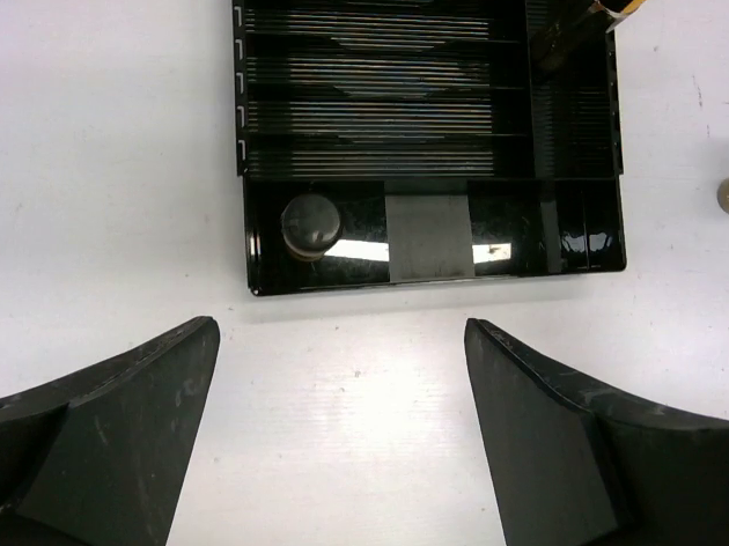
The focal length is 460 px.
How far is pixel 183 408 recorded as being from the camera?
12.1 centimetres

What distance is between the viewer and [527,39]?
1.303 feet

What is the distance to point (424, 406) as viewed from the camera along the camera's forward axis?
41.9 cm

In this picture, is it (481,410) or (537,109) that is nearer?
(481,410)

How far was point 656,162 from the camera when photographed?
46.4 centimetres

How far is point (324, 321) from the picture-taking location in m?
0.41

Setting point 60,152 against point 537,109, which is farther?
point 537,109

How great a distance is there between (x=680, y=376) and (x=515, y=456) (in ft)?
1.51

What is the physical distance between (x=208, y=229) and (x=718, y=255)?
1.662 ft

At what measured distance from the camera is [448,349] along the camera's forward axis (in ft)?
1.39

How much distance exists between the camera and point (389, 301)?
0.42 metres

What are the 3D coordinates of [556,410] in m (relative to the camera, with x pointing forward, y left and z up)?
(0.081, -0.034, -0.024)

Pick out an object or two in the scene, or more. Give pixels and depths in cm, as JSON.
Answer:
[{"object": "tray", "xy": [376, 110], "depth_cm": 40.6}]

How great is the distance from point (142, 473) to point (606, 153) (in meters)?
0.43

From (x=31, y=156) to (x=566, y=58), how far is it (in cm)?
47.1

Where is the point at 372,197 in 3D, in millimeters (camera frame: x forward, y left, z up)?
(416, -7, 69)

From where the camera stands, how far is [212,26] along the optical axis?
40.4 centimetres

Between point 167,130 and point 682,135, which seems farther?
point 682,135
